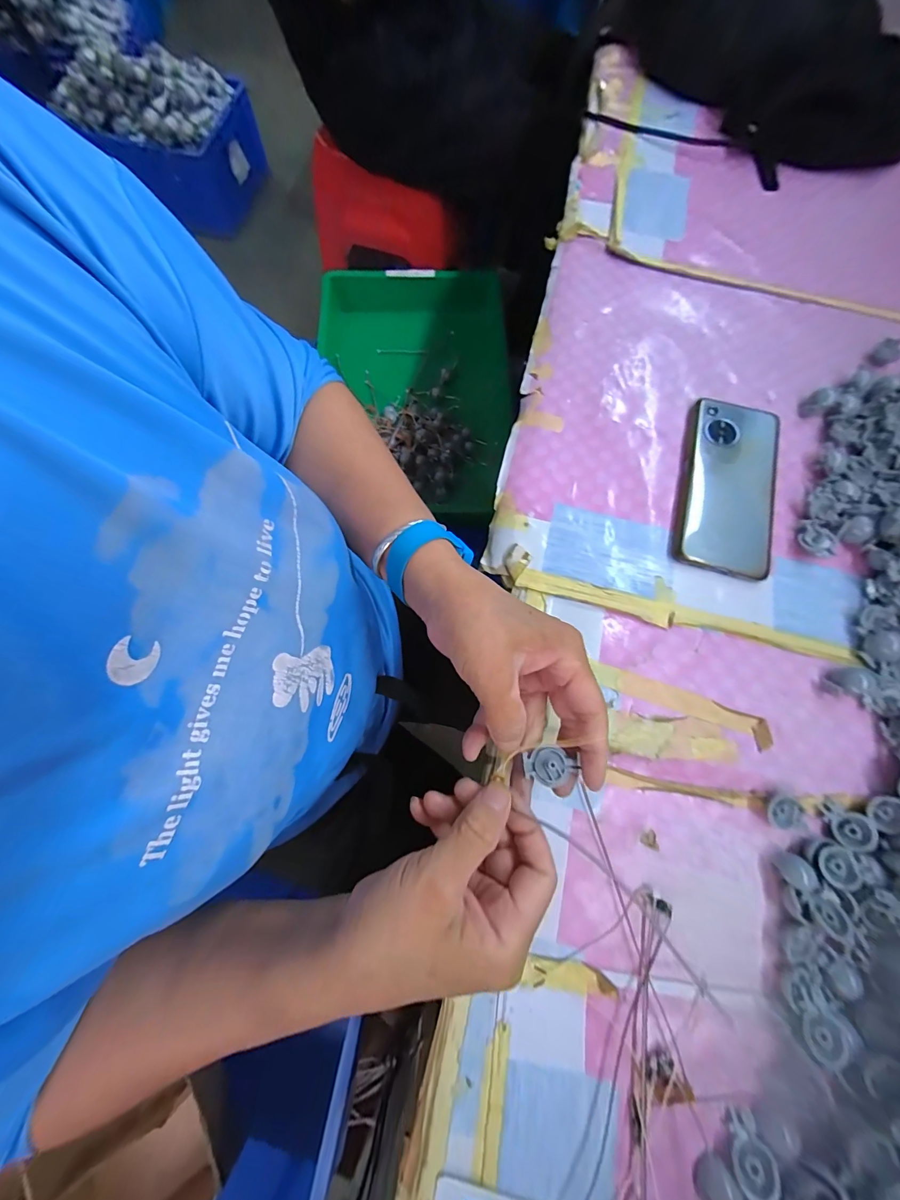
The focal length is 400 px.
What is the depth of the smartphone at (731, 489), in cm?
35.2
